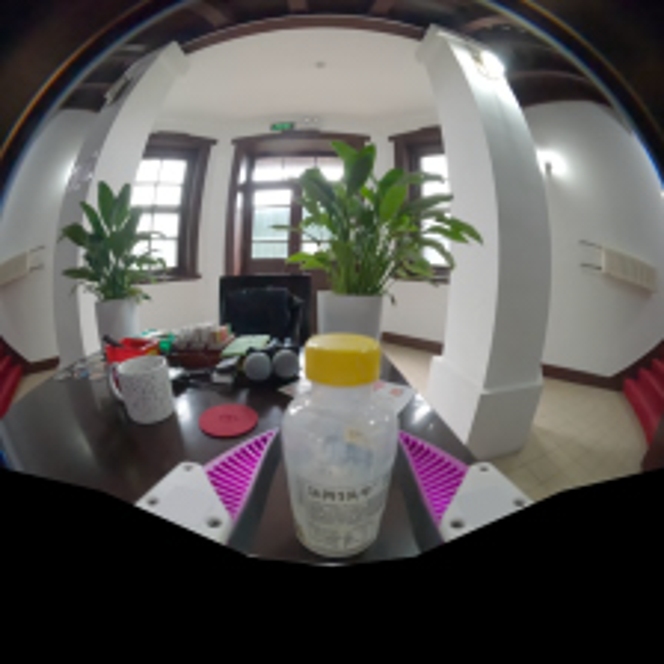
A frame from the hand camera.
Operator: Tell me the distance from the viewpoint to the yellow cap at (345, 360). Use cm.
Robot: around 11.5 cm
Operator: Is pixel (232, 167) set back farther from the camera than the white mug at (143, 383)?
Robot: yes
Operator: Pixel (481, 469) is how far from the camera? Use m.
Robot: around 0.089 m
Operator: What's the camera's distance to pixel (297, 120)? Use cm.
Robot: around 271.0 cm
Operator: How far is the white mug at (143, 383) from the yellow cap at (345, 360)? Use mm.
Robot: around 316 mm
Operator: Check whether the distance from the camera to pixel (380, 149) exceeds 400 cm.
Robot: no
